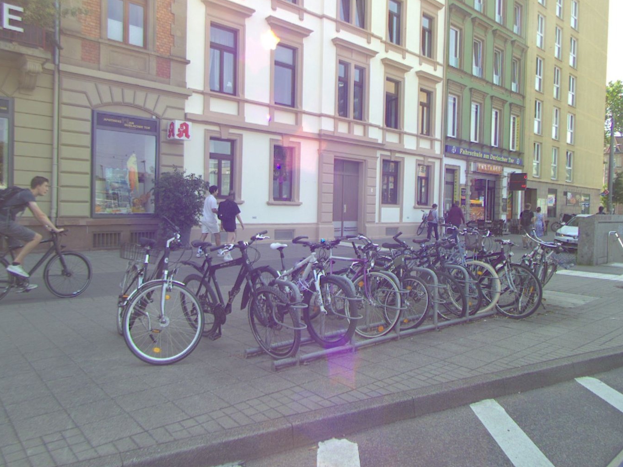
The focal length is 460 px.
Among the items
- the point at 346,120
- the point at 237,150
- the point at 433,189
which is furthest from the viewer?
the point at 433,189

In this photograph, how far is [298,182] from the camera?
1662 centimetres

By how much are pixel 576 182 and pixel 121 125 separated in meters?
34.1

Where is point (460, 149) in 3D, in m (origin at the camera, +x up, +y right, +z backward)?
(4.17, 7.63, -23.83)

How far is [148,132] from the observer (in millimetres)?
12538

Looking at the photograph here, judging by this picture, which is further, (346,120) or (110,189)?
(346,120)

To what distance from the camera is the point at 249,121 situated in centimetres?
1472

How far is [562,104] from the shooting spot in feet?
108

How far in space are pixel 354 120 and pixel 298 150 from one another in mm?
3080

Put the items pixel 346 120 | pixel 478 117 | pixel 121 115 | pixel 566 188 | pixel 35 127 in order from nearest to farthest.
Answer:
pixel 35 127 < pixel 121 115 < pixel 346 120 < pixel 478 117 < pixel 566 188

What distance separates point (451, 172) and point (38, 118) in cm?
1926

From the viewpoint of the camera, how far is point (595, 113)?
37112mm

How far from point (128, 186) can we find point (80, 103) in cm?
255

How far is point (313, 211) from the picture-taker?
17247 millimetres

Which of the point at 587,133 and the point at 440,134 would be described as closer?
the point at 440,134

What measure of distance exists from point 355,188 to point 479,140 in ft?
32.0

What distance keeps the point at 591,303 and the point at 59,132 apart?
11.7 meters

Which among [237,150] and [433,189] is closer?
[237,150]

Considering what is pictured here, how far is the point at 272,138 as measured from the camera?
15.7 metres

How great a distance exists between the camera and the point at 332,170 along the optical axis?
1748cm

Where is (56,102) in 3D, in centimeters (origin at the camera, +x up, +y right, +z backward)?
(312, -631, -1089)

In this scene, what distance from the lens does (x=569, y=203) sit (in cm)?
3452

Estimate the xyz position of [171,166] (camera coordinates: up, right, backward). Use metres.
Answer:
(1.89, -4.10, -13.09)
